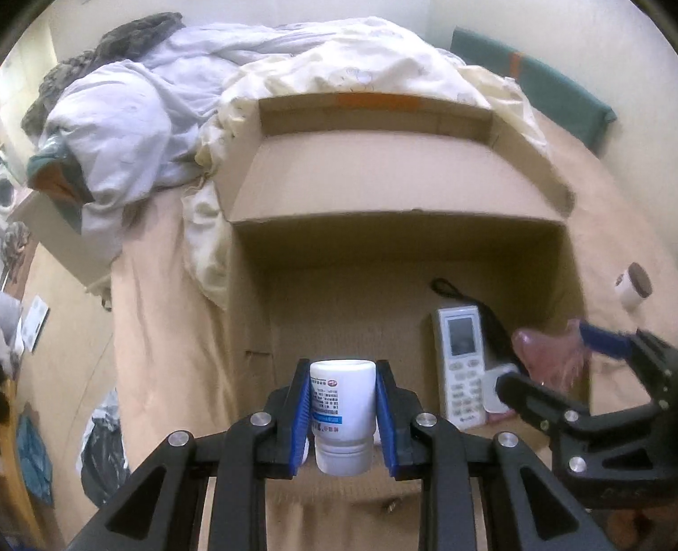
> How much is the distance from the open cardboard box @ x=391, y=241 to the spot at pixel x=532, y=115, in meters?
About 0.533 metres
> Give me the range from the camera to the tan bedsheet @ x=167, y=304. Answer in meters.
About 0.283 metres
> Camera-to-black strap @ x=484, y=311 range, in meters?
About 0.251 metres
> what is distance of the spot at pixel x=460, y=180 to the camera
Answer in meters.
About 0.206 metres
